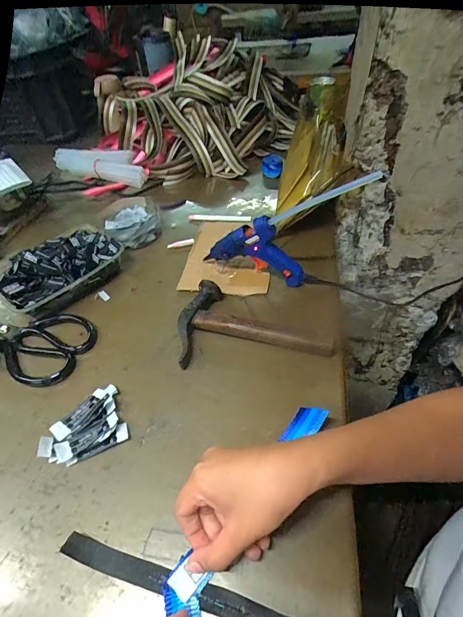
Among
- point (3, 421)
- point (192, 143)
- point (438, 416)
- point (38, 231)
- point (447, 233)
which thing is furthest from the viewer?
point (192, 143)

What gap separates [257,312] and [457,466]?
256 mm

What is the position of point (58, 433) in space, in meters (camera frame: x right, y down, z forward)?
(-0.173, 0.125, 0.331)

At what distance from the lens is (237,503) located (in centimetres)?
23.5

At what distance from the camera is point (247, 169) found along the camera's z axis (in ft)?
2.249

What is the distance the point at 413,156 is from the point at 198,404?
0.390 m

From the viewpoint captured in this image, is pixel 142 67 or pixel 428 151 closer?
pixel 428 151

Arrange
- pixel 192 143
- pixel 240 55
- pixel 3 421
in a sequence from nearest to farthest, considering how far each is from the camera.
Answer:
pixel 3 421
pixel 192 143
pixel 240 55

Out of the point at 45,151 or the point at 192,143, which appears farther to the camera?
the point at 45,151

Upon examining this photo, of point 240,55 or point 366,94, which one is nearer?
point 366,94

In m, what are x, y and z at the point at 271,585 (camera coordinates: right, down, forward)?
(0.030, 0.210, 0.250)

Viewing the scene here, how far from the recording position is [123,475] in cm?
31.0

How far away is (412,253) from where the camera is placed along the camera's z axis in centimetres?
50.2

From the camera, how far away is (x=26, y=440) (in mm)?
338

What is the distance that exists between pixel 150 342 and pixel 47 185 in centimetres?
45.6

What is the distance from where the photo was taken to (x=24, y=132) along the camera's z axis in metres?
0.900

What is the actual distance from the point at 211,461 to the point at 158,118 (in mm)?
716

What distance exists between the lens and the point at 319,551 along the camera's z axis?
0.858 ft

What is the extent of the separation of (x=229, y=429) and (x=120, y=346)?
0.586 ft

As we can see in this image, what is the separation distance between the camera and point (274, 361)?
38.4 cm

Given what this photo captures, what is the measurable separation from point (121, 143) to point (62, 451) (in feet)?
2.125

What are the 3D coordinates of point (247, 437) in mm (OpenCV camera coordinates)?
(16, 128, 326)

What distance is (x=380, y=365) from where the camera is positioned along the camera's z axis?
2.391ft
